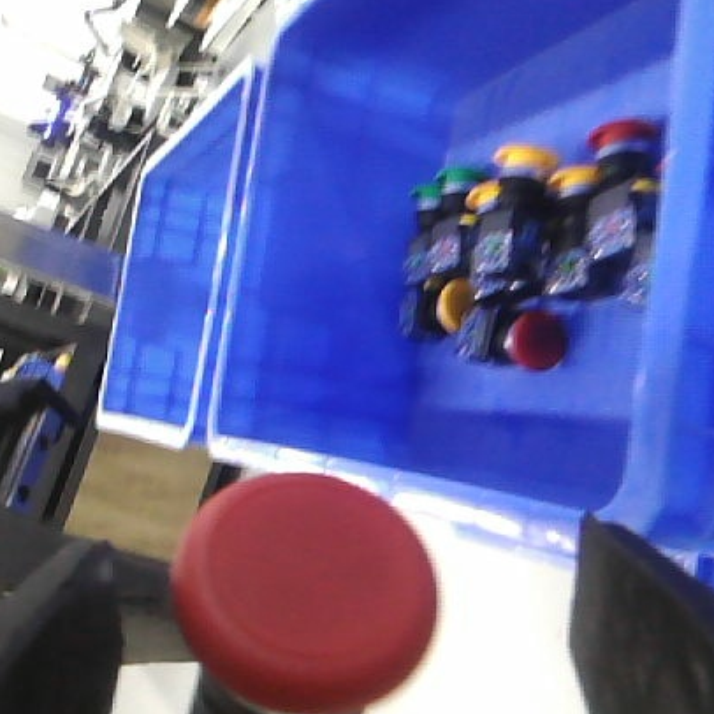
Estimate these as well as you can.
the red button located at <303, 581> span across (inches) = 1.4
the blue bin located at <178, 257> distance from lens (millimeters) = 1026
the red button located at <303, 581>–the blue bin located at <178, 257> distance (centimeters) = 93.7
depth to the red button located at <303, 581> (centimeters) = 12.1
